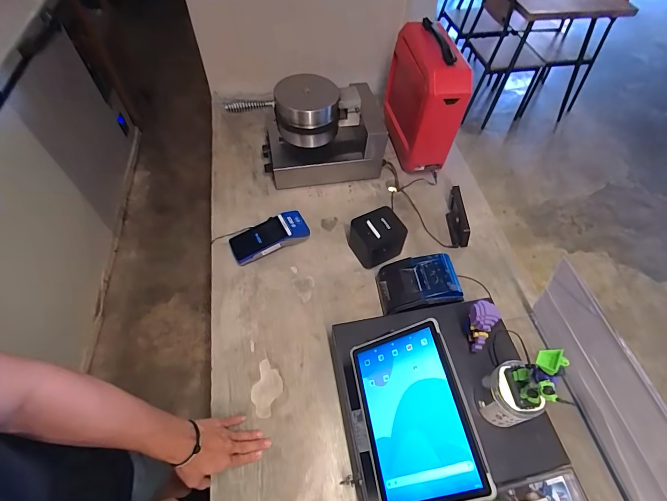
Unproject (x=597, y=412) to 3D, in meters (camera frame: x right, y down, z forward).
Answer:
(0.517, 0.318, 0.664)

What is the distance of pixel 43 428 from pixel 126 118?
6.634ft

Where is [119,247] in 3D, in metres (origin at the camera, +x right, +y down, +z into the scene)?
(-1.071, -0.018, 1.817)

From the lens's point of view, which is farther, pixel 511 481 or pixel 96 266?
pixel 96 266

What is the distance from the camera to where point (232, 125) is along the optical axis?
1.22 m

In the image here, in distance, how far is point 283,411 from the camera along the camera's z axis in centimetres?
73.1

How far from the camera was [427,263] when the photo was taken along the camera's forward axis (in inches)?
32.41

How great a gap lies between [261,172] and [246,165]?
85mm

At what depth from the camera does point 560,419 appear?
71.8cm

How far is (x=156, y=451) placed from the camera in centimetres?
51.5

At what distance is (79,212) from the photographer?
1365 mm

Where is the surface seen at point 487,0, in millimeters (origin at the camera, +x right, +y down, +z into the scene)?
(982, -1592, 2173)

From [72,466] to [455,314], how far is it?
2.200ft

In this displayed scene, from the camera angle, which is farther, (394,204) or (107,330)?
(107,330)

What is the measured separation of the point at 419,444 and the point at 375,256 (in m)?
0.47

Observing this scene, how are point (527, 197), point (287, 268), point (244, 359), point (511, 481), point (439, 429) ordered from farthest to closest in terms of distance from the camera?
point (527, 197), point (287, 268), point (244, 359), point (511, 481), point (439, 429)

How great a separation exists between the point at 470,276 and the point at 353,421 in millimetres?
493

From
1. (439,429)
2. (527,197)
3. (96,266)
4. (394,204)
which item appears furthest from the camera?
(527,197)

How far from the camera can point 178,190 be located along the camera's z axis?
6.767ft

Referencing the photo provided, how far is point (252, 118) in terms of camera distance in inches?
48.25

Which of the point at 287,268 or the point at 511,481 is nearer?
the point at 511,481

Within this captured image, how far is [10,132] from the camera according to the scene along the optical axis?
45.04 inches

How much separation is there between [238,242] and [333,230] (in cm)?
26.1
